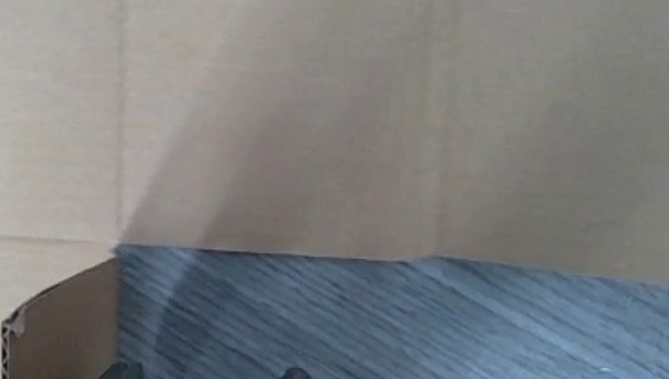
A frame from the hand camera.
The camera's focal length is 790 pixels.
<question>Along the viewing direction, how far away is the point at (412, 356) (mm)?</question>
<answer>158</answer>
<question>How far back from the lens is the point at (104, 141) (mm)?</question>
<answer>157</answer>
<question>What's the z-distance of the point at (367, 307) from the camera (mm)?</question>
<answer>158</answer>
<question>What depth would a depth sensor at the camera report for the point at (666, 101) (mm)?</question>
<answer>154</answer>
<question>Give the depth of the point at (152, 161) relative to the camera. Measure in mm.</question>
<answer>157</answer>
